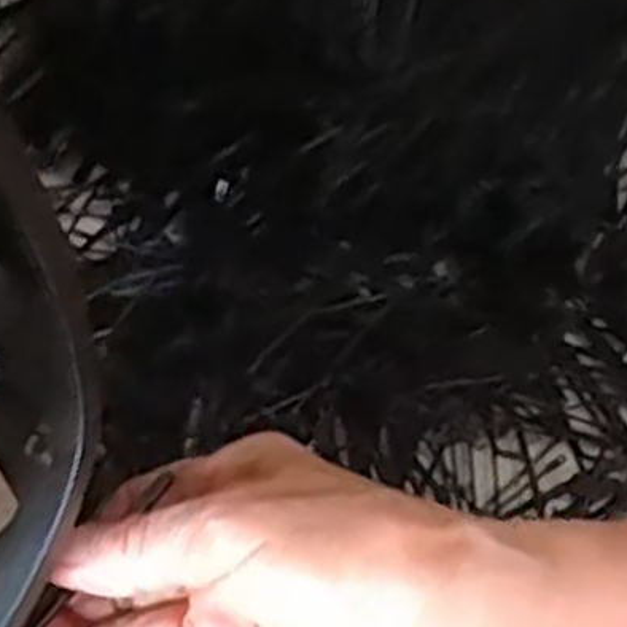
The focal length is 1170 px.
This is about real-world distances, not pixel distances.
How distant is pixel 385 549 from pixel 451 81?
0.743 ft

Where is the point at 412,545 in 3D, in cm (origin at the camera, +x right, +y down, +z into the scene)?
(2.3, 5.3, 26.1)

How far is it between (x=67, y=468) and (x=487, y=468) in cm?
16.5

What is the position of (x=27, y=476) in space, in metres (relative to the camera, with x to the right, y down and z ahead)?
(-0.065, 0.038, 0.269)

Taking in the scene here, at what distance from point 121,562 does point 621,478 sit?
177 millimetres

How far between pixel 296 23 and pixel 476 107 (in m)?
0.072

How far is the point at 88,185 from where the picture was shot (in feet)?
1.662

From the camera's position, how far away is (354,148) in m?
0.420

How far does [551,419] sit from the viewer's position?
396 mm

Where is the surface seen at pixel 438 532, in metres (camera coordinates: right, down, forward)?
(0.029, 0.050, 0.262)

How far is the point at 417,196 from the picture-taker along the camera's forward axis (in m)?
0.418

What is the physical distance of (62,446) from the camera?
0.269m

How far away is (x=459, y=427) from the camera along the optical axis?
1.294ft

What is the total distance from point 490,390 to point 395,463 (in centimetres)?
4.2

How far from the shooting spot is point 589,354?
413mm

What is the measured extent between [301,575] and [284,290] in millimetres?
177

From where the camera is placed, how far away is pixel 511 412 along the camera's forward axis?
398 millimetres

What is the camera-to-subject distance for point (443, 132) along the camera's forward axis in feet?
1.407
